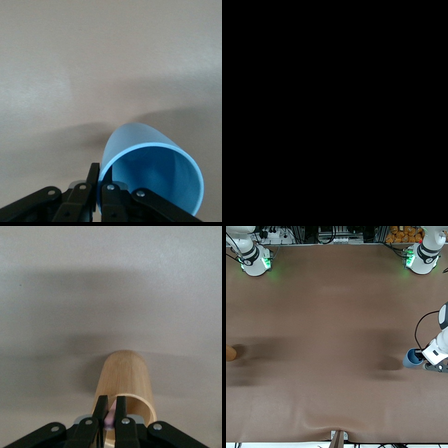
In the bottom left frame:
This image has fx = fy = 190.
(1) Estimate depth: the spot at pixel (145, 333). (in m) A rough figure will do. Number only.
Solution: 0.31
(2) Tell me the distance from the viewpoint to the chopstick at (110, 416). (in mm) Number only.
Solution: 138
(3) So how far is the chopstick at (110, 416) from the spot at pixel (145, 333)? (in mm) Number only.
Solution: 195
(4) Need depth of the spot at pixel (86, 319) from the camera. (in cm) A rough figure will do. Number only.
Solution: 32
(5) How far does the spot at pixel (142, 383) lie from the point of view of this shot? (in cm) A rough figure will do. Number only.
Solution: 26
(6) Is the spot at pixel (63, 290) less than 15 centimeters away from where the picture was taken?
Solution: No
